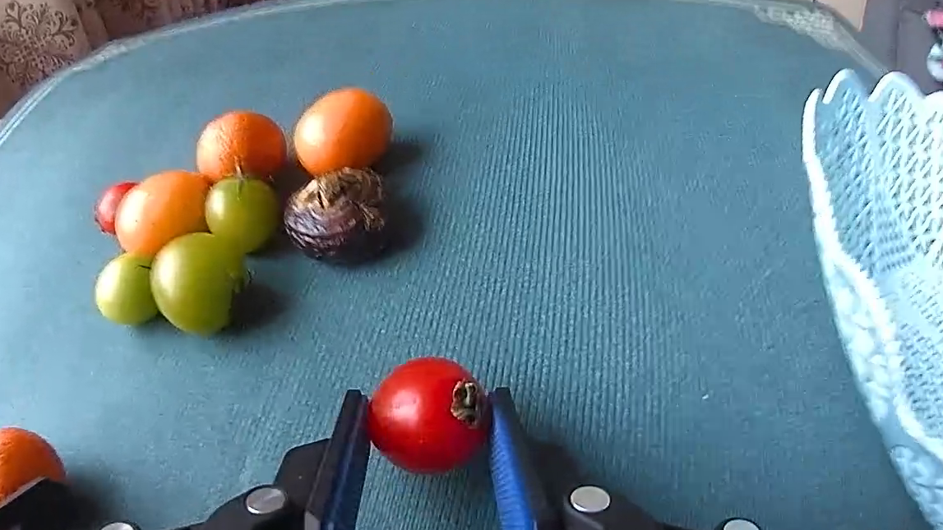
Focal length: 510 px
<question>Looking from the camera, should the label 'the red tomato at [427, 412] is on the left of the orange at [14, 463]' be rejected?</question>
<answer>yes</answer>
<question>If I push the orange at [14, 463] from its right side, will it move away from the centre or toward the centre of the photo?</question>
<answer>away from the centre</answer>
